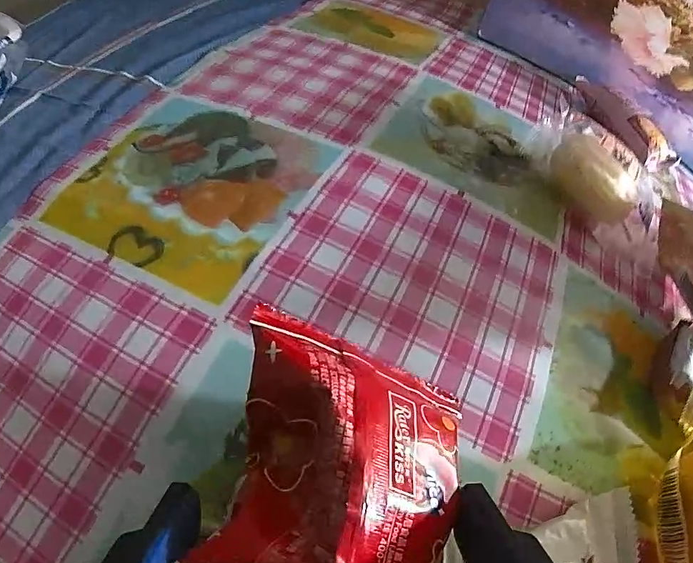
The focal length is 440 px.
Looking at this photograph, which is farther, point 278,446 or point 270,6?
point 270,6

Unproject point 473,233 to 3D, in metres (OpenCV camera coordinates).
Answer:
(0.063, -0.026, 0.212)

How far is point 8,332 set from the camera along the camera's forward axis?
0.143 metres

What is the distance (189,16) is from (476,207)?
0.308 meters

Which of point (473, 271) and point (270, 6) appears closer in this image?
point (473, 271)

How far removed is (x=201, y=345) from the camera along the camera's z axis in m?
0.154

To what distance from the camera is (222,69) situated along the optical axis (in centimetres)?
27.0

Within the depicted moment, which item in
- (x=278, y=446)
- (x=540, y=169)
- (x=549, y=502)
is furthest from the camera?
(x=540, y=169)

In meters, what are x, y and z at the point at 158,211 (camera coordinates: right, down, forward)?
(-0.085, -0.036, 0.189)

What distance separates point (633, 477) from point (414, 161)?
0.637ft

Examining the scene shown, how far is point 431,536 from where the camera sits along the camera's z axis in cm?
8.7

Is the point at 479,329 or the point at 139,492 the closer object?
the point at 139,492

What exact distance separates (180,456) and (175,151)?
0.158 meters

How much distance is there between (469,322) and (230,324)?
0.098m

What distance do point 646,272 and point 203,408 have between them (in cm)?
26.2

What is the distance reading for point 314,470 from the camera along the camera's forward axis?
88 mm

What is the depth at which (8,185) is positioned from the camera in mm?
189

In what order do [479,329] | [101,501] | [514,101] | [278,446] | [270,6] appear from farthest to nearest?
[270,6], [514,101], [479,329], [101,501], [278,446]

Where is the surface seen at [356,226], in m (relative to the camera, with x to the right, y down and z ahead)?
(0.004, -0.025, 0.200)

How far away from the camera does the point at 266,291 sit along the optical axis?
17.2cm

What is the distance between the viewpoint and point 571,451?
0.155 meters

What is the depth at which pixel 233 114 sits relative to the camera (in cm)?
23.9

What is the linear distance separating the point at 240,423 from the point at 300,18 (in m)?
0.351
